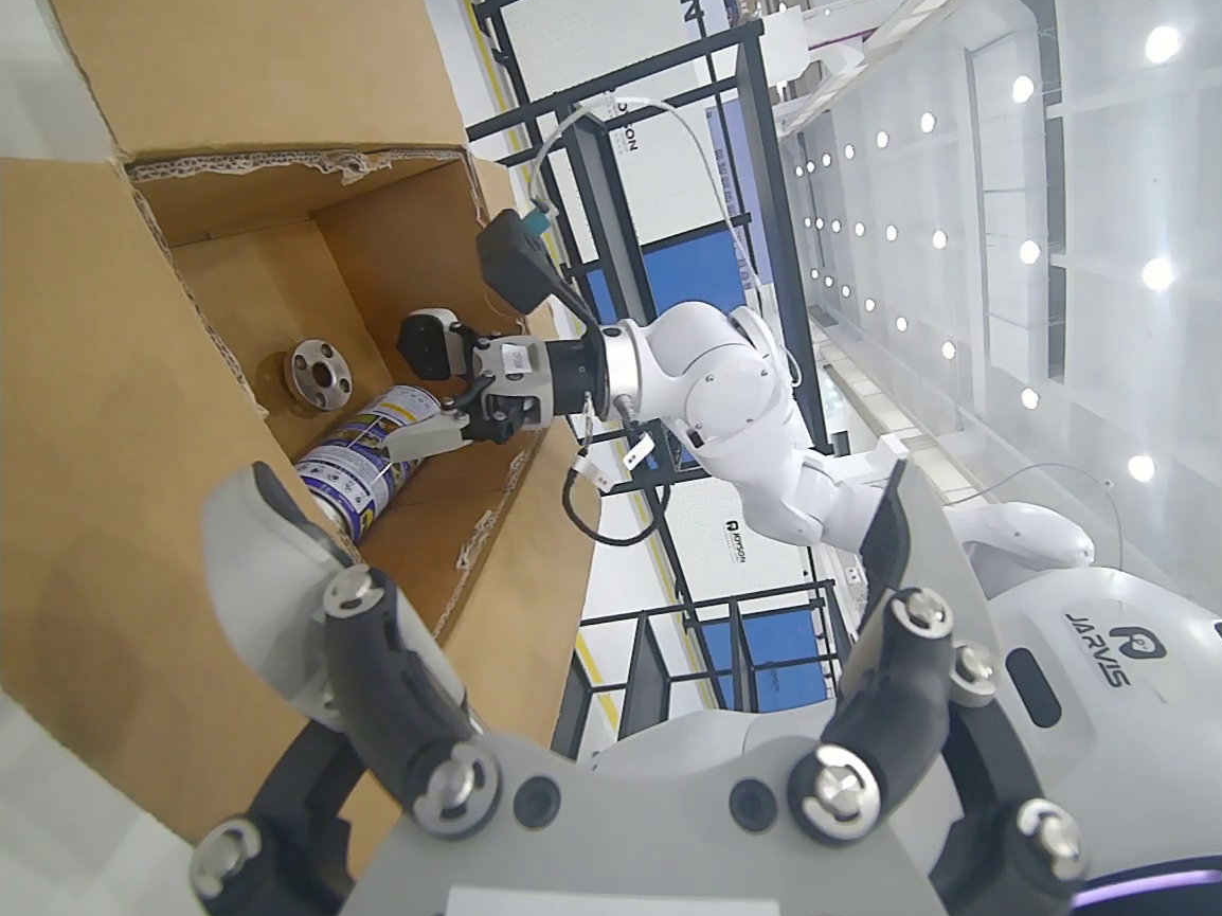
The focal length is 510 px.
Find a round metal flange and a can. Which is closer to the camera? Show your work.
Round metal flange: at (318, 376), depth ≈ 38.4 cm
Can: at (351, 472), depth ≈ 34.1 cm
Comparison: 34.1 < 38.4
Answer: can
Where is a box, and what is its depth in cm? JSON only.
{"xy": [181, 294], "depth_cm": 15.8}
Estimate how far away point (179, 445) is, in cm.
14.0
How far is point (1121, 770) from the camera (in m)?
0.295
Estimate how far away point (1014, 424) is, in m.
4.807
